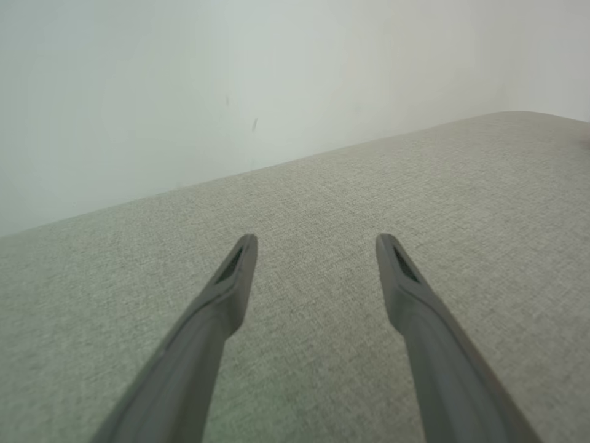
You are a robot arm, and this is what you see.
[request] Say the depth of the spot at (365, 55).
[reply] 17.3 in.
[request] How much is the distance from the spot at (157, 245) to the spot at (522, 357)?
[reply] 6.9 in.
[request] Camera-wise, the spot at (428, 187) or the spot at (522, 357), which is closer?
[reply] The spot at (522, 357).
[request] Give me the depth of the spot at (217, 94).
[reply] 14.9 in.
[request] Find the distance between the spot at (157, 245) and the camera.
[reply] 6.7 in.
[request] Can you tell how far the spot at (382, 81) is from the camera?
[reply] 18.6 in.
